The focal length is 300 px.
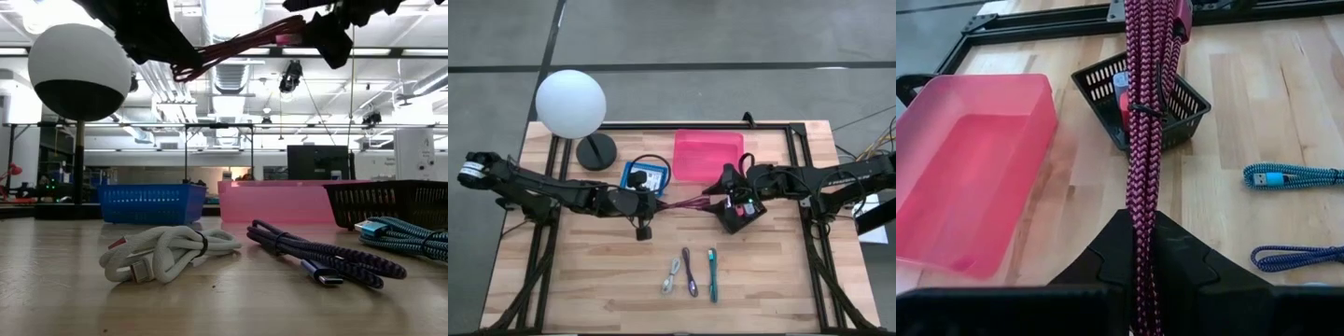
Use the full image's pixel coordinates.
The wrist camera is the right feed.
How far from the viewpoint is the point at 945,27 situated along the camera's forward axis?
8.139 feet

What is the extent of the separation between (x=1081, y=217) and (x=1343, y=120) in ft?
1.067

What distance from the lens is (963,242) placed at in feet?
1.088

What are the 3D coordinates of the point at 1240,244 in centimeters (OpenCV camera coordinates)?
(11.4, 7.3, 29.0)

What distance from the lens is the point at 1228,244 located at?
29.1 cm

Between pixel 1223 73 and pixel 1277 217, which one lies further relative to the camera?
pixel 1223 73

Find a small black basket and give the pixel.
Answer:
[1179,117]

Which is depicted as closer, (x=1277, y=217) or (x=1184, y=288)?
(x=1184, y=288)

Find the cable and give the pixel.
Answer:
(1143,140)

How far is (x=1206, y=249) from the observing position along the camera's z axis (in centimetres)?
7.5

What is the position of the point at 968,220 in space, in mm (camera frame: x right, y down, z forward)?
(-179, 61, 349)

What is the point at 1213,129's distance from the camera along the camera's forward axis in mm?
380

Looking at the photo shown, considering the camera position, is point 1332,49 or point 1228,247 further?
point 1332,49

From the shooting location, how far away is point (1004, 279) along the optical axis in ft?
0.985

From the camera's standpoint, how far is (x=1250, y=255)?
0.278m

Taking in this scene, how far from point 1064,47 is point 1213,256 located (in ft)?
1.770

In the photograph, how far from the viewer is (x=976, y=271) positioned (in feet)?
0.906

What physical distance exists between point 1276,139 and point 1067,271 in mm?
357

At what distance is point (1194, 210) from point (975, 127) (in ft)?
1.109
